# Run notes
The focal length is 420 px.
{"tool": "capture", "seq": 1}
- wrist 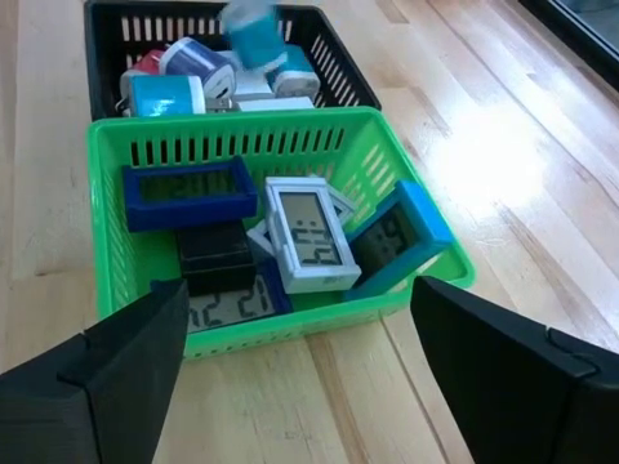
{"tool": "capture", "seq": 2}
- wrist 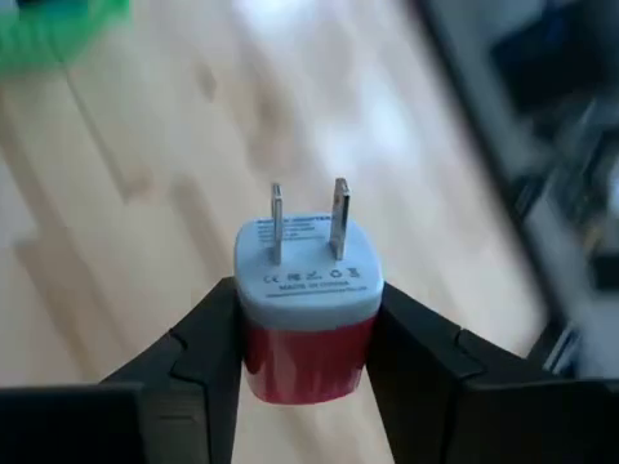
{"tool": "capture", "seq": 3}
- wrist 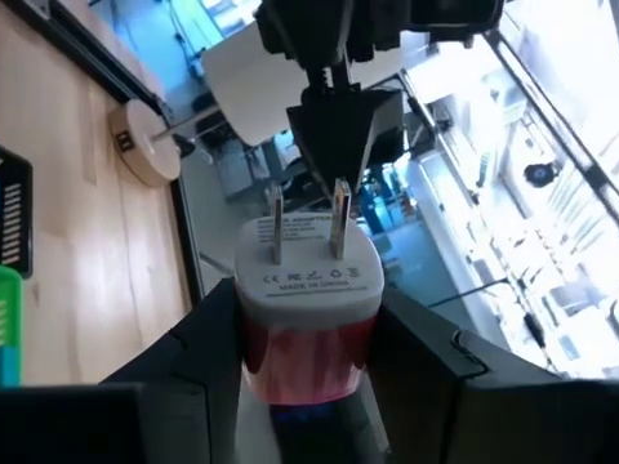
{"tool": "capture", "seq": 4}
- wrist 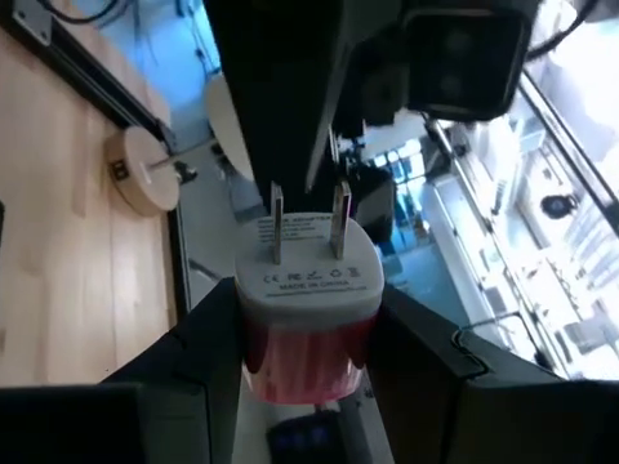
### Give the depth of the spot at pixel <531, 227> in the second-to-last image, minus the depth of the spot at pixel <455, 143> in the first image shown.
387.1 centimeters

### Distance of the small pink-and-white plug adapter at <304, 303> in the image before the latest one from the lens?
about 7.9 centimeters

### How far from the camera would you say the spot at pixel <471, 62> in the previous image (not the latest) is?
about 378.9 centimeters

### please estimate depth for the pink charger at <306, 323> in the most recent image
about 8.2 centimeters

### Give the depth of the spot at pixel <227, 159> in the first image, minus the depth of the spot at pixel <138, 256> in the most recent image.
-35.4 centimeters

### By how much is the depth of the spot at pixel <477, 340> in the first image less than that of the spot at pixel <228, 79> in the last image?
2.4 centimeters

